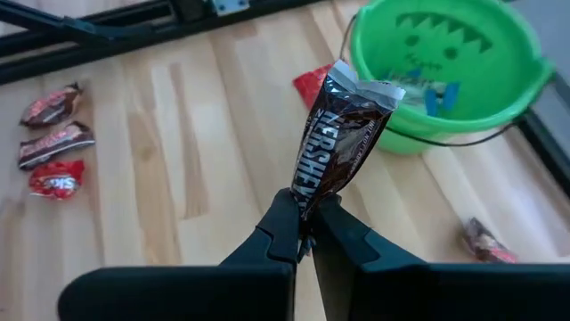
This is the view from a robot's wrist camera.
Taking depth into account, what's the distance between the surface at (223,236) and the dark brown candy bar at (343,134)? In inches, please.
Approximately 10.8 in
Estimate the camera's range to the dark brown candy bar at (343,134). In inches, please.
Approximately 3.6 in
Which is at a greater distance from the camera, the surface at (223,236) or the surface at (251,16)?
The surface at (251,16)
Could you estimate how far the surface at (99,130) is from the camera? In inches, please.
Approximately 15.5 in
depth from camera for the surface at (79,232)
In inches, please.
Approximately 13.5 in
